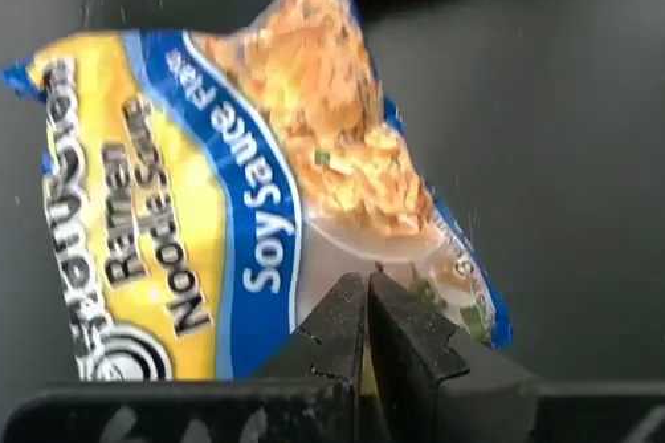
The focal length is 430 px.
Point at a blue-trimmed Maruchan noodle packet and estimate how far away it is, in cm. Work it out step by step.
Pixel: (235, 190)
Edges: (53, 249), (410, 157)
Span in pixels = √((410 − 53)² + (249 − 157)²) = 369 px
True span ≈ 9.4 cm
Depth = focal length × true span ÷ span in pixels = 430 × 9.4 ÷ 369 = 11.0 cm
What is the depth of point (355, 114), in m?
0.12
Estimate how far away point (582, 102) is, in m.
0.16
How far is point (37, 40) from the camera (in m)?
0.17
